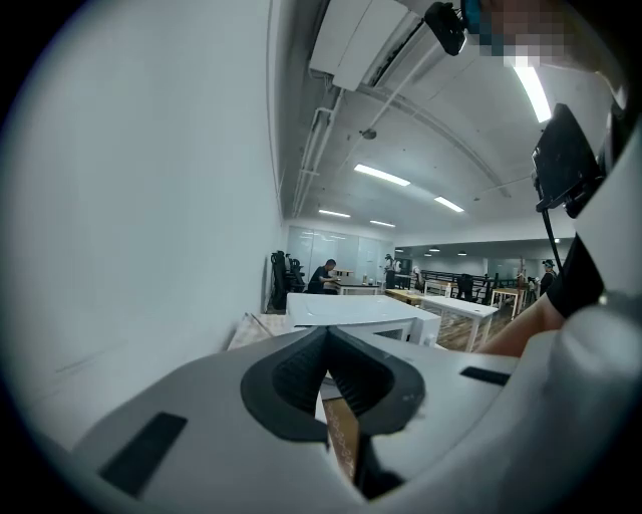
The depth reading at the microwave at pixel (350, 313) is 40 centimetres.
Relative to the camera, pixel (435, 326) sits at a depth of 37 centimetres.
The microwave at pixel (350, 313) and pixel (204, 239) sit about 55 centimetres from each other.
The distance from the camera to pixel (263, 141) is 98 centimetres.
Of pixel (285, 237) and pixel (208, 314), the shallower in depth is pixel (208, 314).
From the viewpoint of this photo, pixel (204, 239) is 46 centimetres away.
